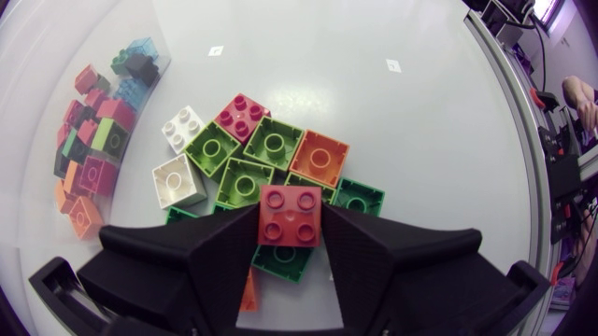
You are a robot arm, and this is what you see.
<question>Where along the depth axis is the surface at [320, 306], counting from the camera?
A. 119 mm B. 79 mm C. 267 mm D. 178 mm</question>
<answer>A. 119 mm</answer>
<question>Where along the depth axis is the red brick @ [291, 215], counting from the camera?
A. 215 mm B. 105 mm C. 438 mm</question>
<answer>B. 105 mm</answer>
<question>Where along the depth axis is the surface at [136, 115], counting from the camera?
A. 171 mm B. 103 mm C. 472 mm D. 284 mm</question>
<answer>A. 171 mm</answer>
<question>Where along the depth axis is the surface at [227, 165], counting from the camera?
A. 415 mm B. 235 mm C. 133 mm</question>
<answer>C. 133 mm</answer>
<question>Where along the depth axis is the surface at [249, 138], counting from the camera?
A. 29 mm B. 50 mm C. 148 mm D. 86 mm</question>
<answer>C. 148 mm</answer>
